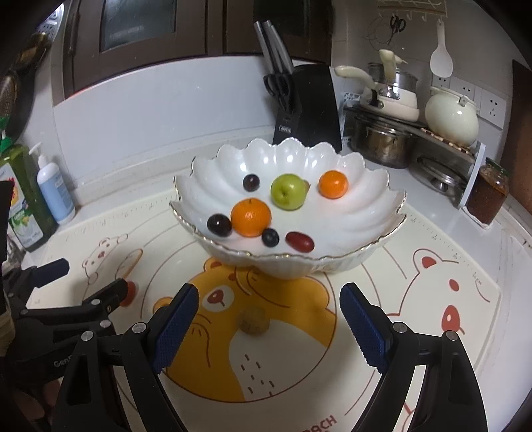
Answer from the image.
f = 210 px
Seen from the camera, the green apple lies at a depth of 0.257 meters.
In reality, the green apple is 0.048 meters wide.
